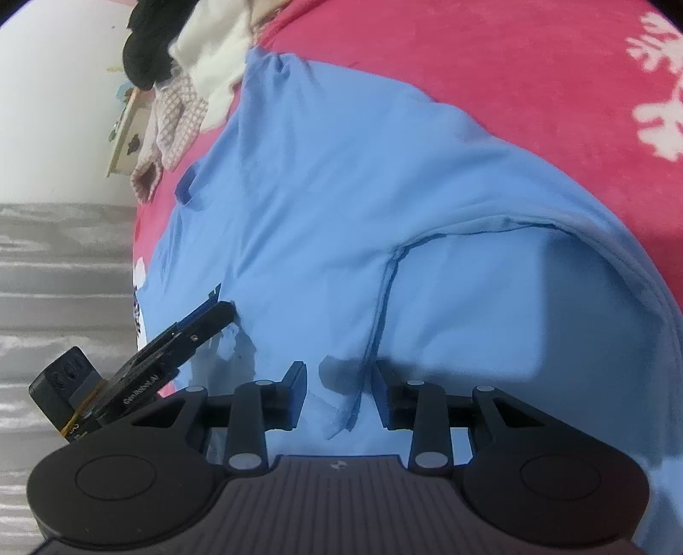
Operator: Would you say the spot at (x=346, y=83) sits under 30 cm away from the camera?
Robot: yes
Operator: Under 10 cm from the camera, the shirt located at (x=341, y=420)?
Robot: no
Operator: Give me the depth of the spot at (x=210, y=104).
Robot: 35.8 cm from the camera.
Operator: I'd like the distance from the camera to the spot at (x=232, y=89).
Robot: I'd estimate 32.0 cm.
